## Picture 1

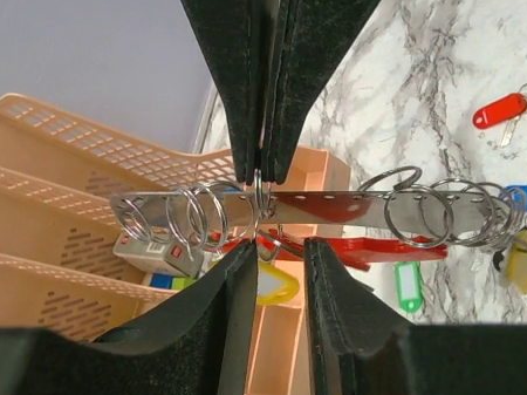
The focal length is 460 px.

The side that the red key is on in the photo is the right.
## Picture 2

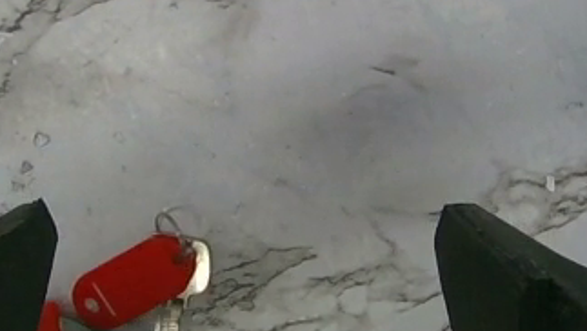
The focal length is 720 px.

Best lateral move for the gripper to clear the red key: right.
